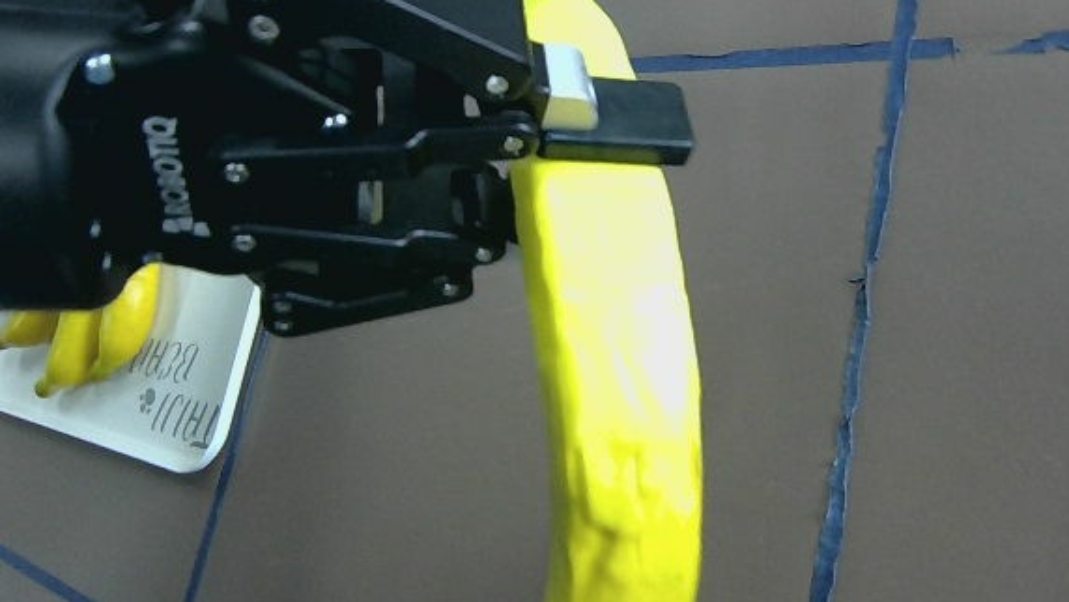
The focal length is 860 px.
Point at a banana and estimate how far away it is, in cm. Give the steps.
Position in the image: (610, 313)
Edge pixels: (547, 416), (698, 406)
Size in the image = √((698 - 547)² + (416 - 406)²) = 151 px
Actual size ≈ 3.6 cm
Distance = focal length · actual size / size in the image = 860 · 3.6 / 151 = 20.5 cm
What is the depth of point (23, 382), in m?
0.740
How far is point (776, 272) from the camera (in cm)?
40.7
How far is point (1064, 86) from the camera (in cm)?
36.2
